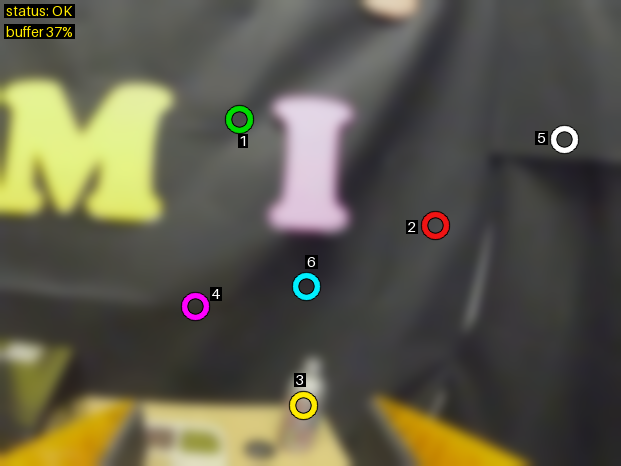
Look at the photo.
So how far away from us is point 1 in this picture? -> ~30.1 inches.
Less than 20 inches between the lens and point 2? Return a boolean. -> False
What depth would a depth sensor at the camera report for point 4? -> ~30.6 inches.
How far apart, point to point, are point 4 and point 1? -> ~16.0 inches.
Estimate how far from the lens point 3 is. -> ~23.0 inches.
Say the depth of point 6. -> ~32.7 inches.
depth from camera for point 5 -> ~27.9 inches.
